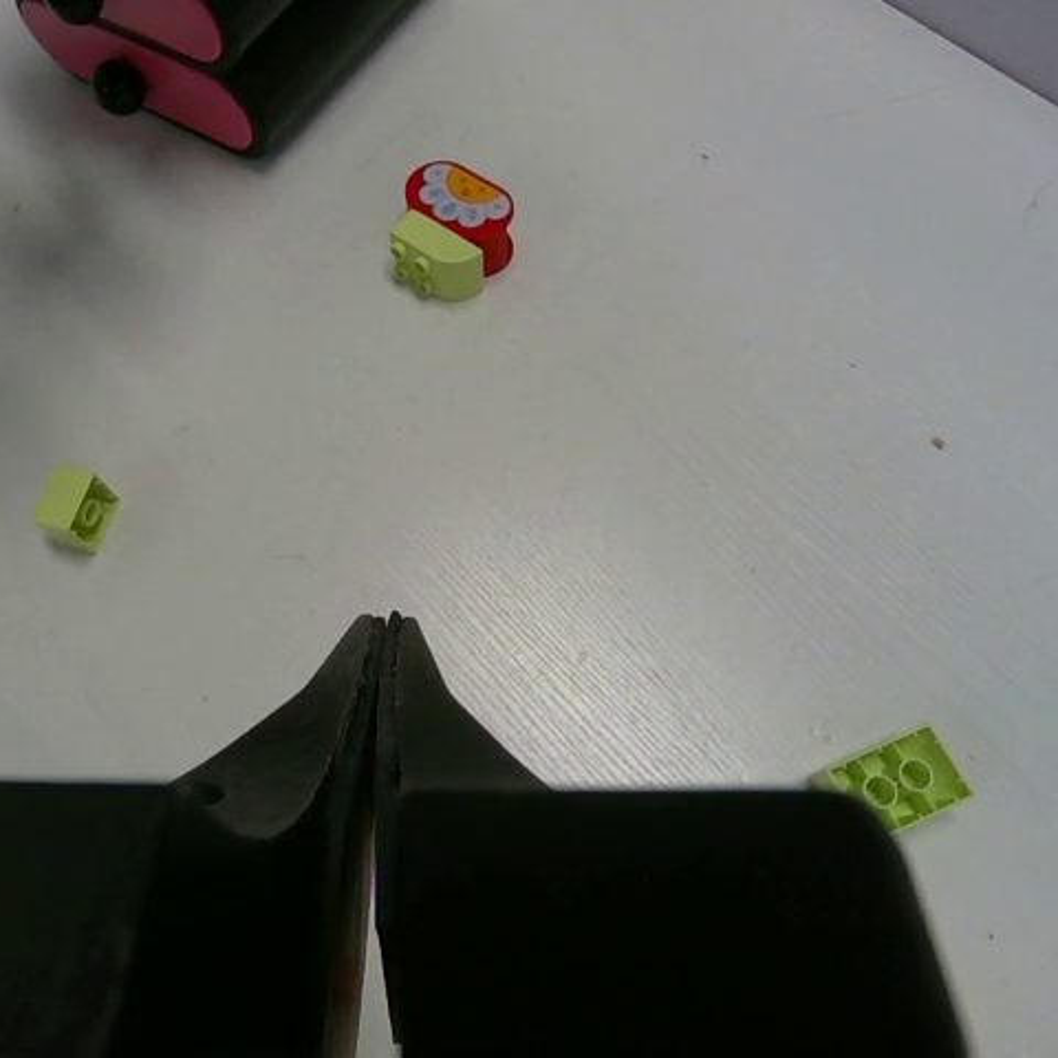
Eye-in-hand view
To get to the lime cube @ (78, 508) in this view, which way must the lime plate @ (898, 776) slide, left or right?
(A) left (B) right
A
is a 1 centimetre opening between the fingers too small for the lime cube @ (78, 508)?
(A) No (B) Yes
B
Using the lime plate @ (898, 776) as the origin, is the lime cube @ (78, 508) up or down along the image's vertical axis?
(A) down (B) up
B
